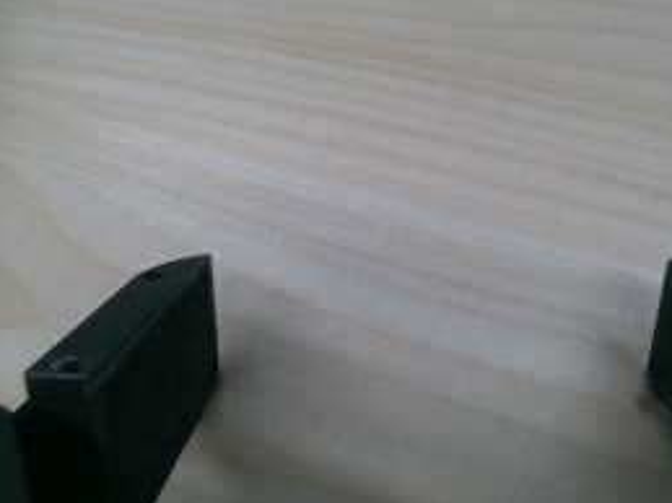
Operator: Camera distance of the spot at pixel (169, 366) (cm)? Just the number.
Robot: 7.4
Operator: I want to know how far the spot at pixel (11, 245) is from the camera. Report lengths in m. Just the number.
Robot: 0.120
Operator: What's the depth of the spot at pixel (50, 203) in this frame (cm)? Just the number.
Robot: 12.5
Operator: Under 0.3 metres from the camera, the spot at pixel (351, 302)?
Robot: Yes.
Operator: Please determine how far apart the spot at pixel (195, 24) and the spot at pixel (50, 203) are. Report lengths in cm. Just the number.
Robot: 6.0
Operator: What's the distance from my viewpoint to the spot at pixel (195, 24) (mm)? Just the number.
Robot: 150
